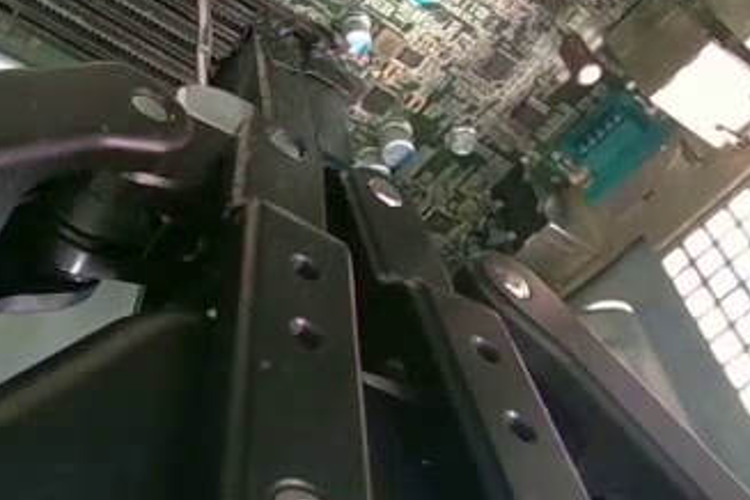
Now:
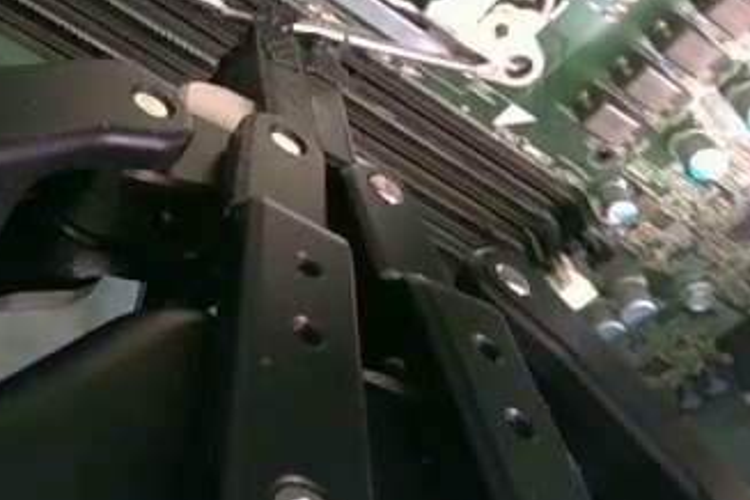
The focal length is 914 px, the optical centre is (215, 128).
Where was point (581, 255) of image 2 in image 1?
hidden
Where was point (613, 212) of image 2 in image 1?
[349, 41]
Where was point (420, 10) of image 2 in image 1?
out of view
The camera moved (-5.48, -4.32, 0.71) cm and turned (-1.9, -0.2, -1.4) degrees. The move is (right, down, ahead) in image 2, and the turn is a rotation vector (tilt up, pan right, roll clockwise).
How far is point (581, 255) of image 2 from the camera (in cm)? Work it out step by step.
Same point in image 1: hidden, so can't triangulate
Estimated depth ≈ 19.6 cm
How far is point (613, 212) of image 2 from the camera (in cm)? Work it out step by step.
Same point in image 1: (349, 41)
Lens distortion: small
With the camera's turn undone = (349, 41) rotated by (1.9, 0.2, 1.4) degrees = (355, 14)
Disparity in x = 355 - 613 = -258 px
Pixels from centre = 355 - 215 = 140 px
Depth = (focal length · move right - pixels from centre · move ahead) / disparity = (914 · (-5.48) - 140 · 0.71) / (-258) = (-5008.72 - 99.4) / (-258) = -5108.12 / (-258) = 19.8 cm
